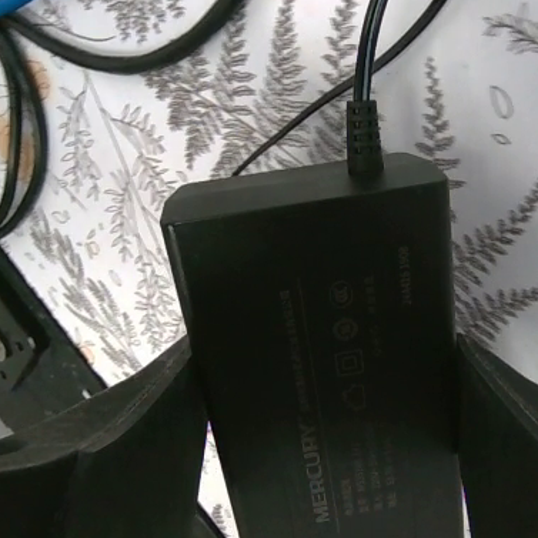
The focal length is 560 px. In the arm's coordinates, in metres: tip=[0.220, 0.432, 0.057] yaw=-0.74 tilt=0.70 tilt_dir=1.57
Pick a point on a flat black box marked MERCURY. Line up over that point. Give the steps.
Flat black box marked MERCURY: pixel (313, 353)
Spot straight below the gripper: (336, 345)
Gap right in the image: about 0.009 m, after correcting for the viewing angle (in raw pixels, the point is left of the landing spot)
Gap up in the image: about 0.012 m
Image right, in the arm's axes = (cos(yaw), sin(yaw)) = (cos(-0.74), sin(-0.74)) = (0.738, -0.674)
Image up, in the arm's axes = (-sin(yaw), cos(yaw)) = (0.674, 0.738)
Move = gap right * image right + gap up * image up = 0.009 * (0.738, -0.674) + 0.012 * (0.674, 0.738) = (0.015, 0.003) m
Target = tip + move = (0.220, 0.432) + (0.015, 0.003) = (0.235, 0.435) m
Distance to move = sqrt(0.015^2 + 0.003^2) = 0.015 m
Already lined up (within 0.02 m)? 0.015 < 0.02, so yes
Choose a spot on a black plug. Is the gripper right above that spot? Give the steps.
Black plug: pixel (363, 139)
Spot straight below the gripper: (336, 345)
Gap right in the image: about 0.010 m
Gap up in the image: about 0.055 m
Image right, in the arm's axes = (cos(yaw), sin(yaw)) = (cos(-0.74), sin(-0.74)) = (0.738, -0.674)
Image up, in the arm's axes = (-sin(yaw), cos(yaw)) = (0.674, 0.738)
Move = gap right * image right + gap up * image up = 0.010 * (0.738, -0.674) + 0.055 * (0.674, 0.738) = (0.044, 0.034) m
Target = tip + move = (0.220, 0.432) + (0.044, 0.034) = (0.264, 0.466) m
Distance to move = sqrt(0.044^2 + 0.034^2) = 0.056 m
Lined up (within 0.02 m)? 0.056 >= 0.02, so no
